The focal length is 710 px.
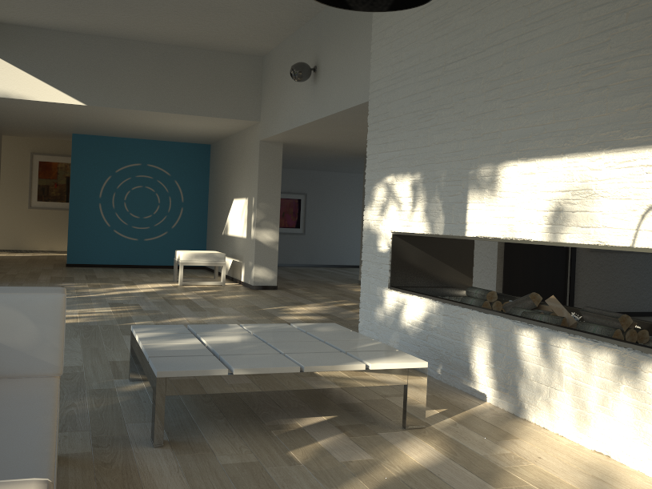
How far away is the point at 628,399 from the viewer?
286 cm

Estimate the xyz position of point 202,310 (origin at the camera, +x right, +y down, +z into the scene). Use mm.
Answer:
(-1222, 653, 7045)

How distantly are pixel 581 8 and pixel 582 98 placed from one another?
0.41 meters

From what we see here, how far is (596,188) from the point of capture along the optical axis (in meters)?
3.06

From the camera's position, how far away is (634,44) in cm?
287

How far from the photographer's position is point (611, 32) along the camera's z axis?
2.99 meters

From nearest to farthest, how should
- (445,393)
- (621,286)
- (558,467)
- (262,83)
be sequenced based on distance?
(558,467) → (445,393) → (621,286) → (262,83)

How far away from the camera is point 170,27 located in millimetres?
8002

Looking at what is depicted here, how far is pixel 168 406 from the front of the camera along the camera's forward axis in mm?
3489

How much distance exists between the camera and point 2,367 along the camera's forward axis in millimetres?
2360

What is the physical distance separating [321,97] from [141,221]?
608 cm

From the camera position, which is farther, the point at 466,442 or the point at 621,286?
the point at 621,286

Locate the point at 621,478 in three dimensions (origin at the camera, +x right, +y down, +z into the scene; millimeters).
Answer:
(1127, 894, 2714)

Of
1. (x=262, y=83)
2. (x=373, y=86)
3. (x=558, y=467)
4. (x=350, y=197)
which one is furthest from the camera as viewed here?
(x=350, y=197)

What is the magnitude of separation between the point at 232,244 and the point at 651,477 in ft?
27.3

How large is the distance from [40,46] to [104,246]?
4.34 m

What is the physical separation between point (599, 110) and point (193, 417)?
2.29 m

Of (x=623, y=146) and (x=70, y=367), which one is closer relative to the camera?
(x=623, y=146)

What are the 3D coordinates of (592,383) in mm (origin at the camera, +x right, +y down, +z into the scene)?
(1151, 601, 3060)

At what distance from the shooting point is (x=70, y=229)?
1176cm

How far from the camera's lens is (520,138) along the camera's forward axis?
3.59 m

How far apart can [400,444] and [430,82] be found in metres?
2.44

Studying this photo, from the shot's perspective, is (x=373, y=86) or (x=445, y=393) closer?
(x=445, y=393)
